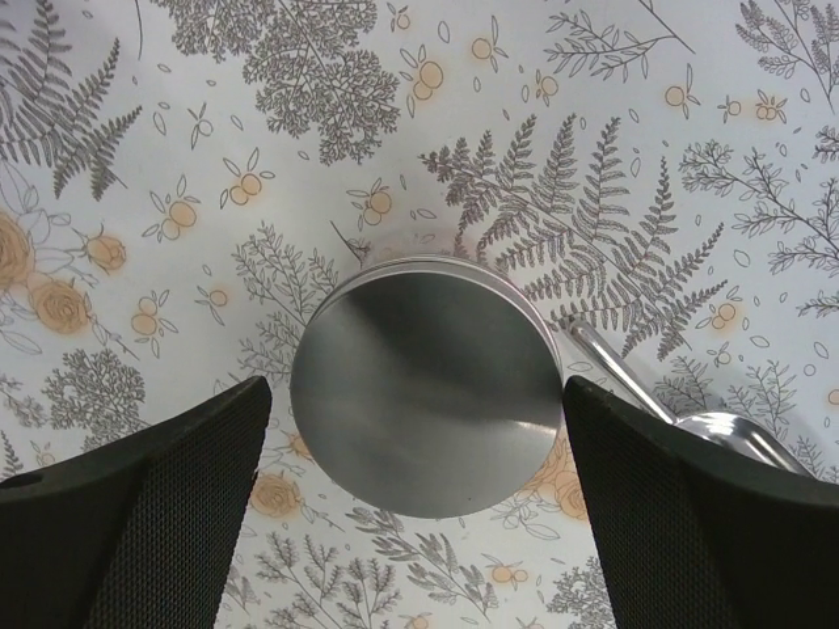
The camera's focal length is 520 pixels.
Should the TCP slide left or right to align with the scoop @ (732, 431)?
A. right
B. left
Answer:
A. right
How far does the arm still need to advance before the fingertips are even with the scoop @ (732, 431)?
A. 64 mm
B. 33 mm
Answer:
B. 33 mm
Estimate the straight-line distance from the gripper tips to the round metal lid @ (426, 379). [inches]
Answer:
0.2 in
